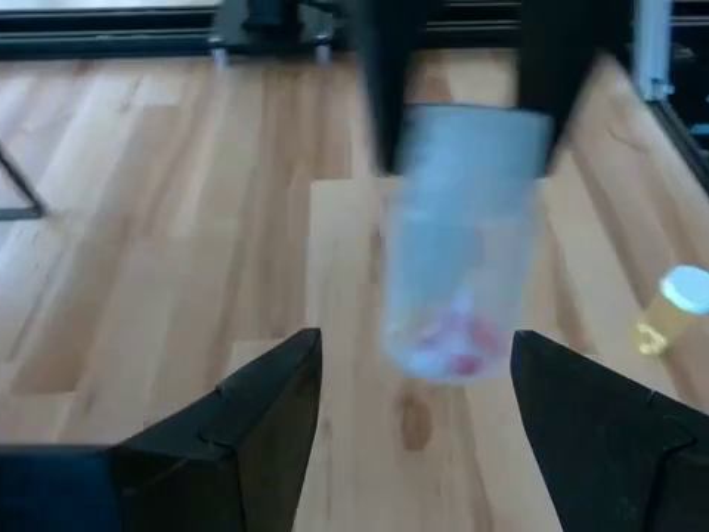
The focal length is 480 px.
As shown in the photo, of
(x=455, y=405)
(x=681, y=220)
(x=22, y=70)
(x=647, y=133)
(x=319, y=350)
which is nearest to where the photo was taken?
(x=319, y=350)

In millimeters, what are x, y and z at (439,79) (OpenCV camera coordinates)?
(86, -188, 479)

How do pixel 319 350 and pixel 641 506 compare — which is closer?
pixel 641 506

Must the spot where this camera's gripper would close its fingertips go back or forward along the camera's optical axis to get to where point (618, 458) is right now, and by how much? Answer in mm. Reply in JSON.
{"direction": "back", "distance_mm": 42}

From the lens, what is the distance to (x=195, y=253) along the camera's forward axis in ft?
1.15

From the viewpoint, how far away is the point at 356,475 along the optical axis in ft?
0.82

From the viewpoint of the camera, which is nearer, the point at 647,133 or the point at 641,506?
the point at 641,506

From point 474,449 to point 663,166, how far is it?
29.9 cm

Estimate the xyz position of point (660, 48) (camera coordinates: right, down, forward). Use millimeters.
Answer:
(295, -210, 440)

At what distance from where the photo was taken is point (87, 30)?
0.54m

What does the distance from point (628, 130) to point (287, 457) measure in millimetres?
454

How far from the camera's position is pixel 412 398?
27.4 cm

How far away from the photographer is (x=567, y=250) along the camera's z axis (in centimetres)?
33.6

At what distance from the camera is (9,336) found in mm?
313

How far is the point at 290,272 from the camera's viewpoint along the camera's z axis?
33.5 cm

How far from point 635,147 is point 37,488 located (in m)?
0.47

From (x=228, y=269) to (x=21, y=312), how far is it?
0.441 ft

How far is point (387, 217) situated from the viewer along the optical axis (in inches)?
14.31

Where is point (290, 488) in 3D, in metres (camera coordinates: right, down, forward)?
(-0.011, 0.037, 0.081)

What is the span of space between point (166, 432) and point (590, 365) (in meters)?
0.07

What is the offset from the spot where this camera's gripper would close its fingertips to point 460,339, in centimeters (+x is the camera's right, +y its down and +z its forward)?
(0.9, -0.3, 0.4)

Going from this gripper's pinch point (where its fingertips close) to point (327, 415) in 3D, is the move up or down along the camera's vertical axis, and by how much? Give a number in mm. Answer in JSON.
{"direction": "down", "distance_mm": 65}

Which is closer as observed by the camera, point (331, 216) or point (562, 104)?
point (562, 104)

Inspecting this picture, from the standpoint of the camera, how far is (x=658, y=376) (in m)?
0.27

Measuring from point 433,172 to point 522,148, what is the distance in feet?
0.07

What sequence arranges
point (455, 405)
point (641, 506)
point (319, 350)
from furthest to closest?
point (455, 405) → point (319, 350) → point (641, 506)

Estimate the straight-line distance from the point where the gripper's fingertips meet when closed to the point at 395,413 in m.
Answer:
0.17
